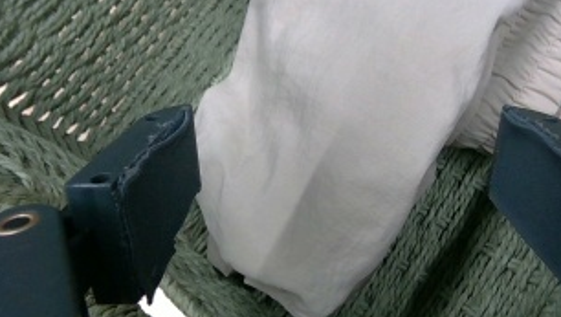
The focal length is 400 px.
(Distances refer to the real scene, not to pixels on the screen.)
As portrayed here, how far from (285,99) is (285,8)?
0.05 m

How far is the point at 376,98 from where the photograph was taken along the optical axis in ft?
0.47

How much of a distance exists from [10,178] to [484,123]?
0.17 m

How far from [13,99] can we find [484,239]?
0.788 ft

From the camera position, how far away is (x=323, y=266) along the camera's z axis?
15.6 centimetres

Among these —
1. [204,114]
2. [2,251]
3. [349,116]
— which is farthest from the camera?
[204,114]

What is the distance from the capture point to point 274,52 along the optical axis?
17.7 centimetres

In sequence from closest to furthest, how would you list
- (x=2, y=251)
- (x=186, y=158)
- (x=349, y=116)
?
(x=2, y=251) → (x=186, y=158) → (x=349, y=116)

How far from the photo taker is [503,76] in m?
0.16

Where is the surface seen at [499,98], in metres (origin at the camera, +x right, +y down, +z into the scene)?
(0.091, -0.025, 0.155)

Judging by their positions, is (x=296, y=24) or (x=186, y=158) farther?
(x=296, y=24)

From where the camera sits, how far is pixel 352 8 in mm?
156

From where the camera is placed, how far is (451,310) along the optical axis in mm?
179

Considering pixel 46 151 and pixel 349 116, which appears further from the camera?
pixel 46 151

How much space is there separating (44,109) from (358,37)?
16.9 centimetres

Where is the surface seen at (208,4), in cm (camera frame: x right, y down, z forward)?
(-4.8, -10.3, 26.4)

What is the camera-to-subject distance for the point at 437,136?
13.2 cm

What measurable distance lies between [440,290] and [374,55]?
115mm

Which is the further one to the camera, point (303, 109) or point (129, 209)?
point (303, 109)

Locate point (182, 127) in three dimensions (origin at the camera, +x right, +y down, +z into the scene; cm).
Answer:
(-2.3, -0.8, 9.7)

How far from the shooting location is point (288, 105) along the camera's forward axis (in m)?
0.16

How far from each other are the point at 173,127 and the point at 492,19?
11.1 centimetres

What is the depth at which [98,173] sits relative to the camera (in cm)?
7.6
